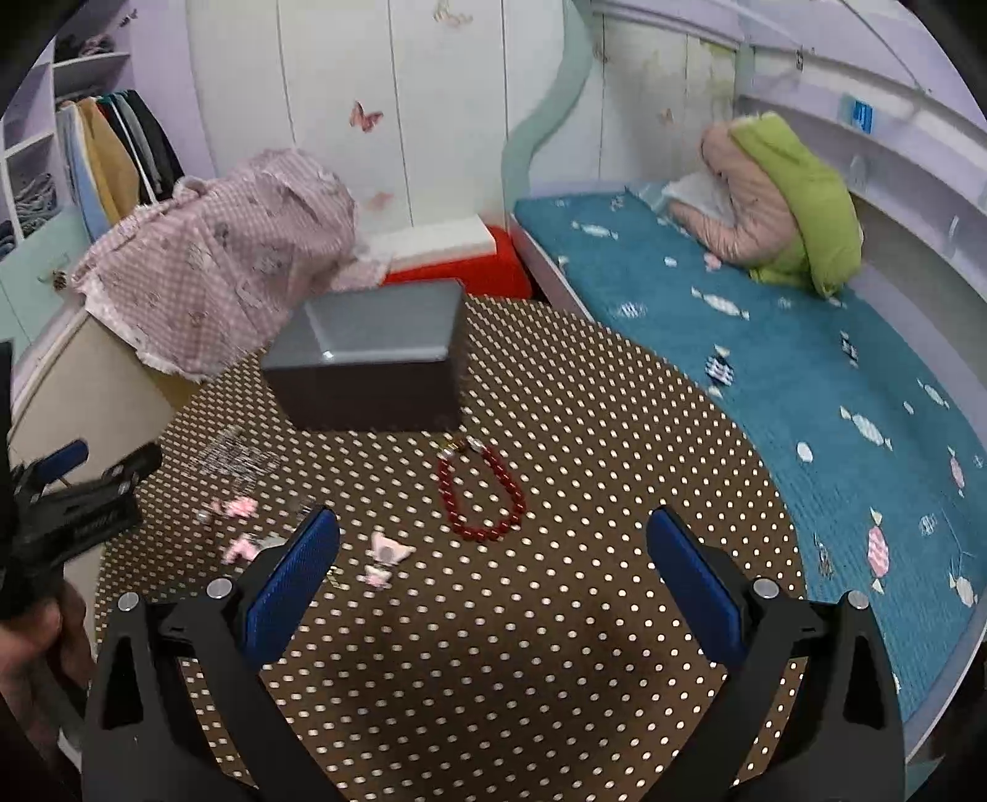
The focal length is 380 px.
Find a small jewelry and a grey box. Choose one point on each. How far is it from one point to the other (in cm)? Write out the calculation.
Small jewelry: pixel (470, 533), depth ≈ 21.4 cm
Grey box: pixel (364, 360), depth ≈ 22.5 cm
Offset in the image plane ≈ 12.2 cm
Depth offset = 22.5 - 21.4 = 1.1 cm
Total distance = √(offset in the image plane² + depth offset²) = √(12.2² + 1.1²) = 12.2 cm
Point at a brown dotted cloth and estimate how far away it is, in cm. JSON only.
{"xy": [536, 664], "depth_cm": 16.1}
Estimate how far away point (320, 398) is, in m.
0.251
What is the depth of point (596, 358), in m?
0.314
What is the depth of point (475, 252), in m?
1.224
